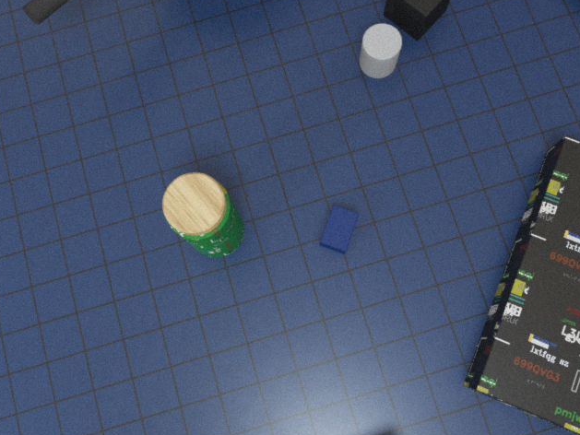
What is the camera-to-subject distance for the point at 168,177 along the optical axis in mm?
691

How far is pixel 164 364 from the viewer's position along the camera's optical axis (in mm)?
645

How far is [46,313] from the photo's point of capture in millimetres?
662

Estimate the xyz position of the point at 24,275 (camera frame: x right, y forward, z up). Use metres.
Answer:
(-0.310, 0.673, -0.067)

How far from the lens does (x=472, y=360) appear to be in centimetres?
62.9

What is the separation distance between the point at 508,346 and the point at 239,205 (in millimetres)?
329

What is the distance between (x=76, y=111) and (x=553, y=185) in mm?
560

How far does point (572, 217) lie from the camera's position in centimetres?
60.6

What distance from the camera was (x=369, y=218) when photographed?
67.1cm

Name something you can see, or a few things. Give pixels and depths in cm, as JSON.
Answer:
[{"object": "cylinder", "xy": [380, 50], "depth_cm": 66.1}, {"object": "block", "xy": [338, 229], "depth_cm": 64.6}, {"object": "jar", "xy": [203, 214], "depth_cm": 53.2}]

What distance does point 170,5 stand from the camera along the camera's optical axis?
0.740 metres

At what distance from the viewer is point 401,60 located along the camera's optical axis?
0.711m

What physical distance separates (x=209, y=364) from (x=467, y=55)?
479 mm

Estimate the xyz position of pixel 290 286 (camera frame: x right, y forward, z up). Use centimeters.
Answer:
(0.0, 65.8, -7.8)
